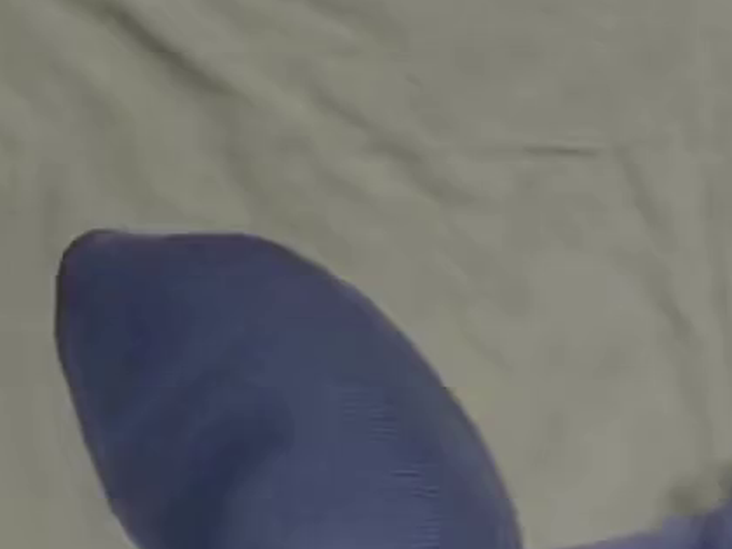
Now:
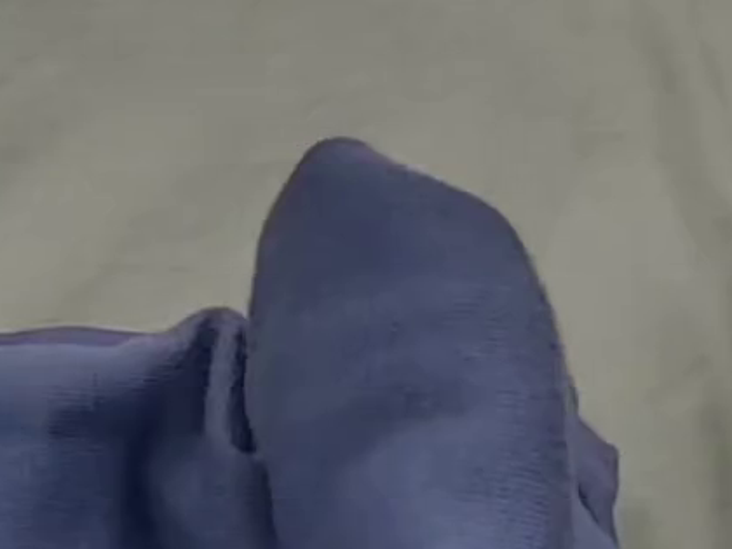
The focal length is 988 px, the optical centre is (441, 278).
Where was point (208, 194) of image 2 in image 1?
out of view
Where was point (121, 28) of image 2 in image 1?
out of view
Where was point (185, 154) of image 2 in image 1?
out of view
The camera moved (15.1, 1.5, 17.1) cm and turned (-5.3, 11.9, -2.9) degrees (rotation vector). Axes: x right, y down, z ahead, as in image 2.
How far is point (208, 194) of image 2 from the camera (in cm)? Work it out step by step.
In image 1: out of view, so can't triangulate
Estimated depth: about 21.3 cm
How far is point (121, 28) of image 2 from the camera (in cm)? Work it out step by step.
In image 1: out of view, so can't triangulate
Estimated depth: about 22.3 cm
